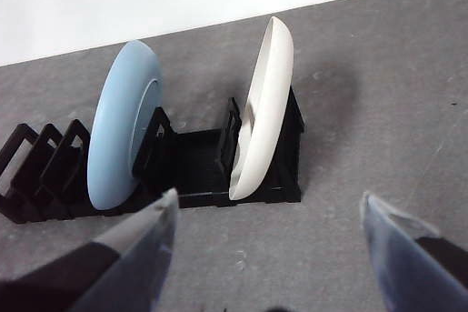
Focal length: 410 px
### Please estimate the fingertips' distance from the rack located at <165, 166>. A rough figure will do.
17 inches

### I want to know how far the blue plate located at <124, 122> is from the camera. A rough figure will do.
16 inches

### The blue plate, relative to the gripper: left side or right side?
left

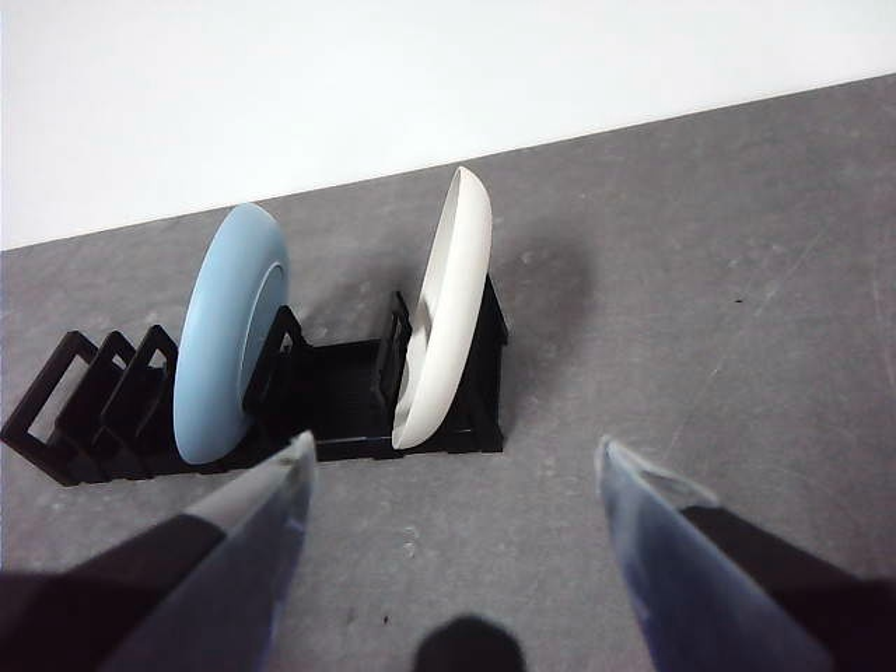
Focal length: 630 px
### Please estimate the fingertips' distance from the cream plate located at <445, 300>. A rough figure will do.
9 inches

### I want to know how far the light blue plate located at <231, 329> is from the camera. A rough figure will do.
16 inches

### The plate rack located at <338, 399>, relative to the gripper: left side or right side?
left

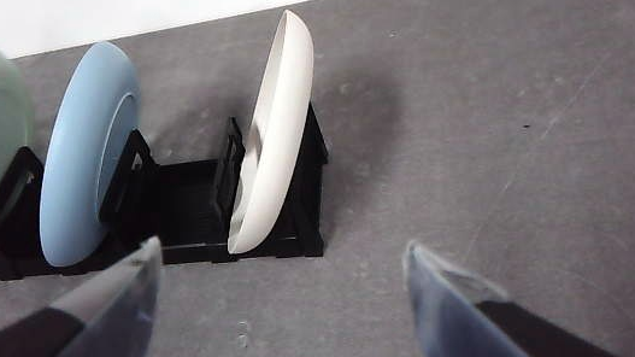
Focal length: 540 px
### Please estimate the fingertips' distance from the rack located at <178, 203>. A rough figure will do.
17 inches

